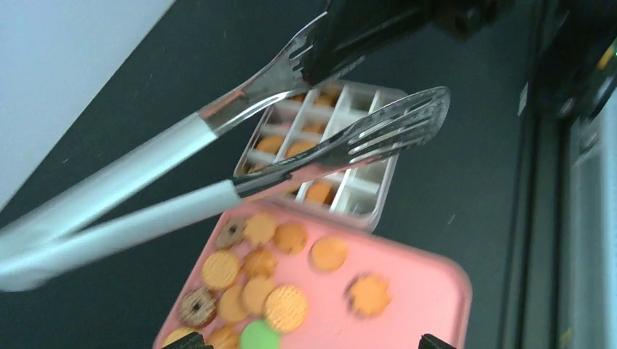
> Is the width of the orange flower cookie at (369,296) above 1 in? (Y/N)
Y
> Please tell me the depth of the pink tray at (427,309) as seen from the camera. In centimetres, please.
around 33.4 cm
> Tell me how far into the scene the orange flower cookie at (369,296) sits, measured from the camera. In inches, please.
around 13.4 in
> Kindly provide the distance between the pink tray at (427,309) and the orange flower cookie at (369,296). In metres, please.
around 0.062 m
